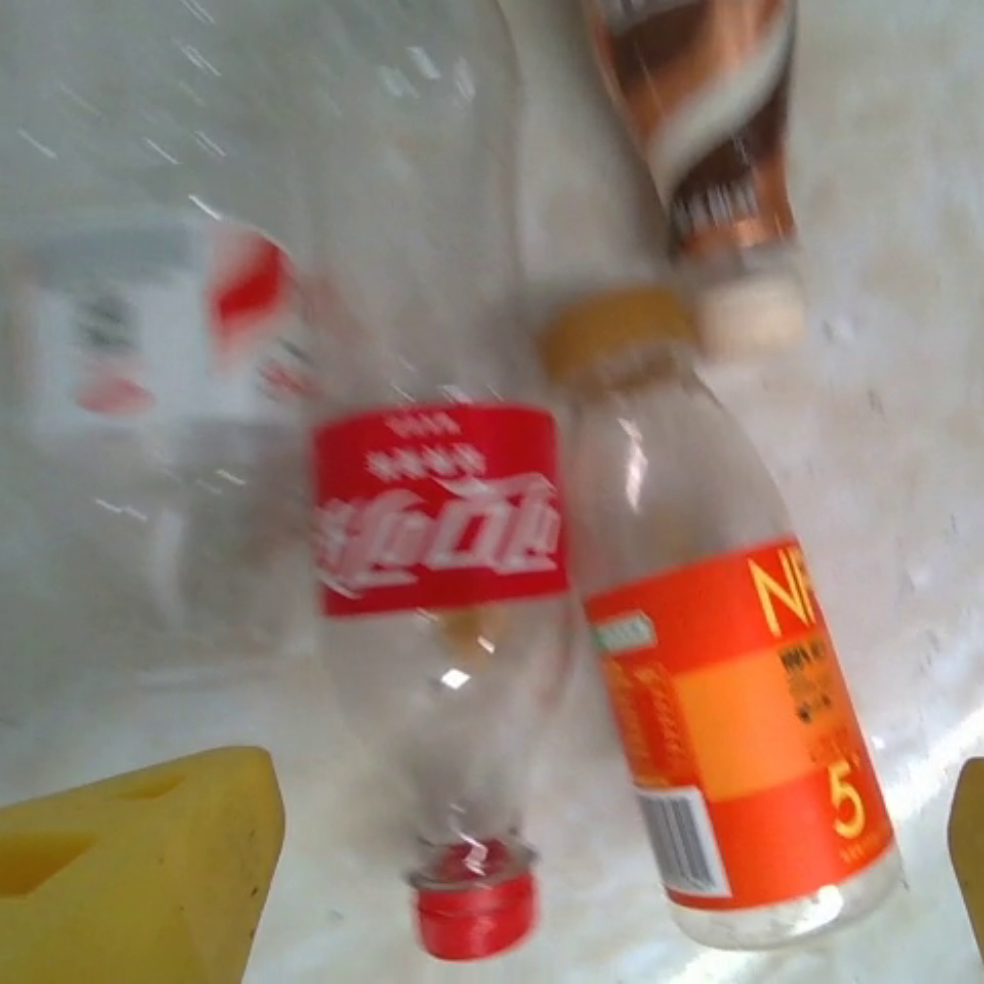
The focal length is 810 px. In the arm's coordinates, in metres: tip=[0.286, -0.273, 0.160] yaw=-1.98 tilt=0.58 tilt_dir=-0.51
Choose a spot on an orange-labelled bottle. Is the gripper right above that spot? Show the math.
Orange-labelled bottle: pixel (739, 728)
Where the gripper would land: (582, 677)
Error right in the picture ≈ 0.033 m
Error up in the picture ≈ -0.005 m
Picture right, in the arm's axes = (cos(yaw), sin(yaw)) = (cos(-1.98), sin(-1.98)) = (-0.398, -0.917)
Picture up, in the arm's axes = (-sin(yaw), cos(yaw)) = (0.917, -0.398)
Move = error right × picture right + error up × picture up = 0.033 × (-0.398, -0.917) + (-0.005) × (0.917, -0.398) = (-0.018, -0.028) m
Target = tip + move = (0.286, -0.273) + (-0.018, -0.028) = (0.268, -0.301) m
Length of the move = √((-0.018)² + (-0.028)²) = 0.033 m
Lined up (within 0.02 m)? 0.033 ≥ 0.02, so no
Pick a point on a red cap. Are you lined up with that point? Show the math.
Red cap: pixel (466, 923)
Where the gripper would land: (582, 677)
Error right in the picture ≈ -0.027 m
Error up in the picture ≈ -0.053 m
Picture right, in the arm's axes = (cos(yaw), sin(yaw)) = (cos(-1.98), sin(-1.98)) = (-0.398, -0.917)
Picture up, in the arm's axes = (-sin(yaw), cos(yaw)) = (0.917, -0.398)
Move = error right × picture right + error up × picture up = -0.027 × (-0.398, -0.917) + (-0.053) × (0.917, -0.398) = (-0.038, 0.046) m
Target = tip + move = (0.286, -0.273) + (-0.038, 0.046) = (0.248, -0.227) m
Length of the move = √((-0.038)² + 0.046²) = 0.060 m
Lined up (within 0.02 m)? 0.060 ≥ 0.02, so no
